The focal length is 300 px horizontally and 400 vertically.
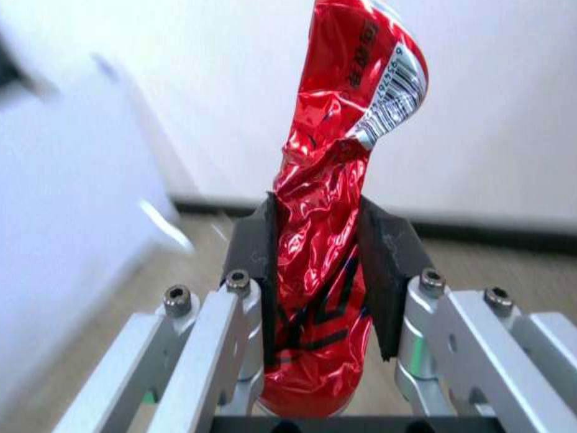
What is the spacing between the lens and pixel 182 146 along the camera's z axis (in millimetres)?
835

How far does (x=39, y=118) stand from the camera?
0.663 m

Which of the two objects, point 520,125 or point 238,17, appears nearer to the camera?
point 520,125

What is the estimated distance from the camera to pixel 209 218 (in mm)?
927

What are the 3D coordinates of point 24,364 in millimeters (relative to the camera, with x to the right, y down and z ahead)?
(-575, 242, 659)

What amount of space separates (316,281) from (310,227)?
0.68 inches

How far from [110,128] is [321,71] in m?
0.823

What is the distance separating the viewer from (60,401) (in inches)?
25.13

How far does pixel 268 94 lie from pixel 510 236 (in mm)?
490

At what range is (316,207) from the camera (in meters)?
0.130

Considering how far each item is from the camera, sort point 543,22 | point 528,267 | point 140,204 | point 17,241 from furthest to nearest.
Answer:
1. point 140,204
2. point 17,241
3. point 528,267
4. point 543,22

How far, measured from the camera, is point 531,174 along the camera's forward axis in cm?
46.7

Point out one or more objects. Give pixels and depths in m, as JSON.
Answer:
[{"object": "crushed red can", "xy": [327, 200], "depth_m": 0.130}]

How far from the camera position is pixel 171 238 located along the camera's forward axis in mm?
866

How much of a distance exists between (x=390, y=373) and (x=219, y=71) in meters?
0.548

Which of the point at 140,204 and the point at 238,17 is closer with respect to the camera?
the point at 238,17

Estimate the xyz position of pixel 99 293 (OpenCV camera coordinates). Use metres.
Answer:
(-0.488, 0.150, 0.782)

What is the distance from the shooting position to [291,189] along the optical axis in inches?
5.18
